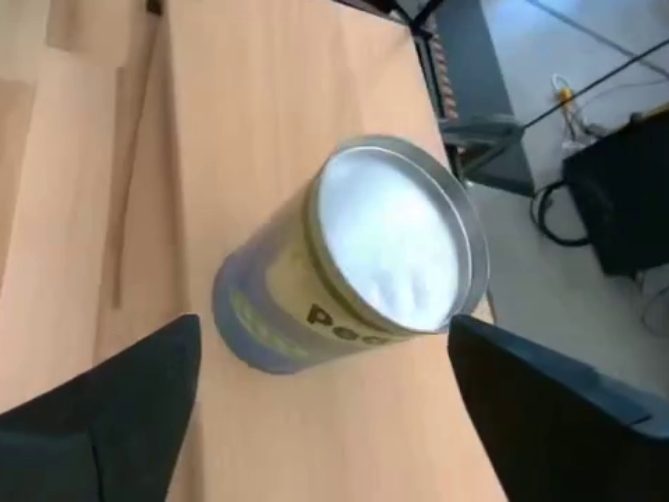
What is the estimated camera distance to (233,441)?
0.190m

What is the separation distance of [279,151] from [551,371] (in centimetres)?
21.0

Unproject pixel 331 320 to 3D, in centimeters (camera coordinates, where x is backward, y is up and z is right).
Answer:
(-14.9, -2.3, -0.1)

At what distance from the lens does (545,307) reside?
6.206ft

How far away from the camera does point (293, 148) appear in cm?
26.7

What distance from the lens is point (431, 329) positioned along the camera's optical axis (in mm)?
142

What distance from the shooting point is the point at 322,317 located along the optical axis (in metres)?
0.150

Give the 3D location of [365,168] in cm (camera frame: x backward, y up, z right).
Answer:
(-15.5, 2.8, 1.0)

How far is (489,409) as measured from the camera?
0.093m

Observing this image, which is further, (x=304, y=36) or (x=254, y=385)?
(x=304, y=36)

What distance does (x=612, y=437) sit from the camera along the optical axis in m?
0.064

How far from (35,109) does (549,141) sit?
2537 mm

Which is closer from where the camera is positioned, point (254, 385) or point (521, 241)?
point (254, 385)

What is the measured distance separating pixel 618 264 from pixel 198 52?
2.350 metres

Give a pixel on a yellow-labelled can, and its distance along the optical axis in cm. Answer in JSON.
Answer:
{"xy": [363, 258], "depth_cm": 13.7}

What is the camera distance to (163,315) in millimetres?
235

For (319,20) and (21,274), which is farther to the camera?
(319,20)

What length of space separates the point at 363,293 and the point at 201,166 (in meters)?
0.137
